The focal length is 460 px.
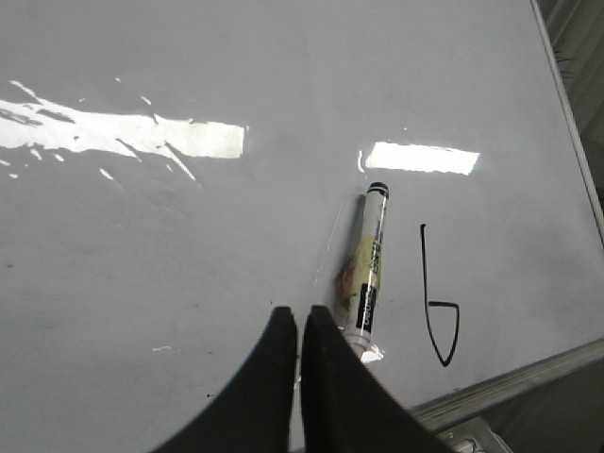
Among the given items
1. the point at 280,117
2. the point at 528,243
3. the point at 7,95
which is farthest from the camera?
the point at 528,243

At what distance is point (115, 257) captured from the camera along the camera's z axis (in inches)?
8.14

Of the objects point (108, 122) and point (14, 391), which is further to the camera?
point (108, 122)

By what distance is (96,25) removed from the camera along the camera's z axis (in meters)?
0.230

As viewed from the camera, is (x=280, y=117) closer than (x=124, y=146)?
No

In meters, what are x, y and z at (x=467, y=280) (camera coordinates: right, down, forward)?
(0.125, 0.055, 0.355)

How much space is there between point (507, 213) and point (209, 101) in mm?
292

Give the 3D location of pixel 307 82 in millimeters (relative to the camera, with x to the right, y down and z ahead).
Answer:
(3, -82, 304)

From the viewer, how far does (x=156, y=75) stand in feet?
0.787

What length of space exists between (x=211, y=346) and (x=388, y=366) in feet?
0.389

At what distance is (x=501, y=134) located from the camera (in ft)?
1.501

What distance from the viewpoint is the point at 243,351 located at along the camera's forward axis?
23.2 centimetres

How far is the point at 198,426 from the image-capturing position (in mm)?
65

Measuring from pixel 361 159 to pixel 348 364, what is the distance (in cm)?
24.2

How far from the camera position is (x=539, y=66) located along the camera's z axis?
0.585 m

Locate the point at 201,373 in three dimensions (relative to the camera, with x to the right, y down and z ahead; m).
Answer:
(-0.047, 0.077, 0.216)

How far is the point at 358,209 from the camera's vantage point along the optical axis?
306 mm

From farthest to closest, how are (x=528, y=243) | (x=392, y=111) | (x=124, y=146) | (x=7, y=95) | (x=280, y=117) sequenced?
1. (x=528, y=243)
2. (x=392, y=111)
3. (x=280, y=117)
4. (x=124, y=146)
5. (x=7, y=95)

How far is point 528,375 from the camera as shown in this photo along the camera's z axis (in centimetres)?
38.9

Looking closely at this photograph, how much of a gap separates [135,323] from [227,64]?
150 millimetres

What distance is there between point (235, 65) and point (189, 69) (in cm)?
3.0

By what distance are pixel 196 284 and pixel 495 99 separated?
14.85 inches
